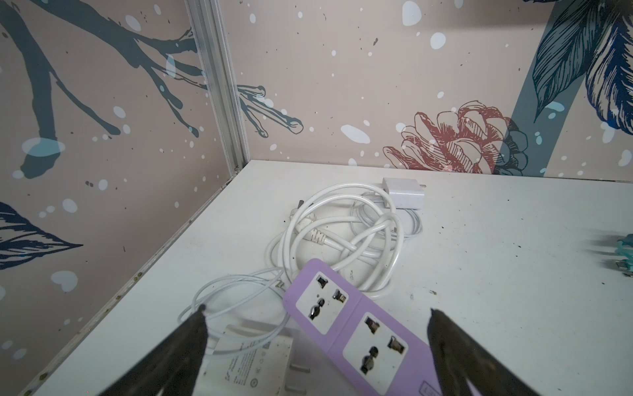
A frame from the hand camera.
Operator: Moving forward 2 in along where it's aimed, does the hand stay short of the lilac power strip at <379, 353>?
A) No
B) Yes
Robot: A
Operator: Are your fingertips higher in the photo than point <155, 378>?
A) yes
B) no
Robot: A
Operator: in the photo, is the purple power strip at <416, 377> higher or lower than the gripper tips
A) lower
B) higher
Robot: A
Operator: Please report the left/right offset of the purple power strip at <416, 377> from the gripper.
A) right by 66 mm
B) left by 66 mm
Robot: A
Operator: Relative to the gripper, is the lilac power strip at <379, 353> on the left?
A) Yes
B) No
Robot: B
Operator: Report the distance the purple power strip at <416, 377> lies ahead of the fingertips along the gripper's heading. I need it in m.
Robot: 0.016 m.
